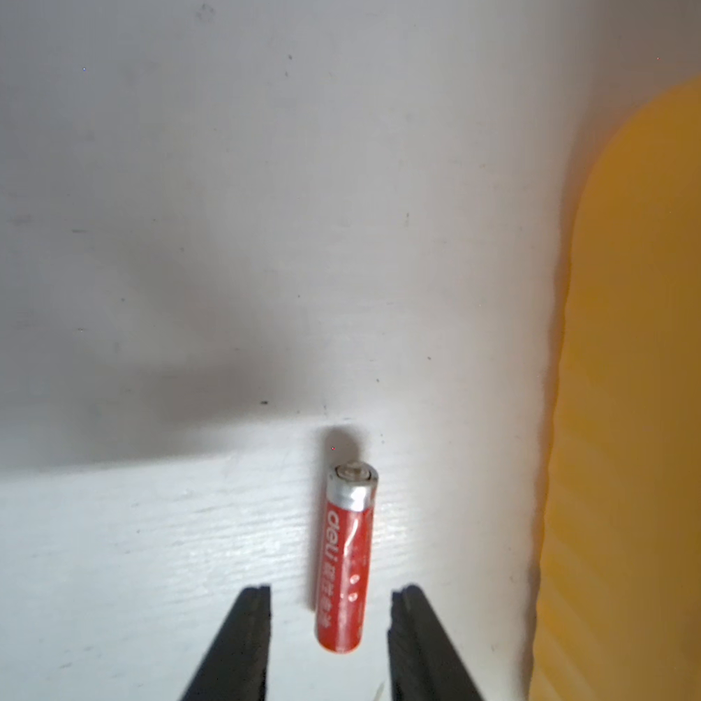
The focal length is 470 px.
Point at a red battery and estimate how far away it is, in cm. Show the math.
Pixel: (352, 482)
Opposite edges: (335, 651), (353, 461)
Span in pixels = sqrt((353 - 335)^2 + (651 - 461)^2) = 191 px
Real span ≈ 4.9 cm
Distance from the camera = focal length * real span / span in pixels = 470 * 4.9 / 191 = 12.1 cm
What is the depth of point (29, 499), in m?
0.109
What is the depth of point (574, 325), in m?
0.129
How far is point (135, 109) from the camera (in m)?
0.099
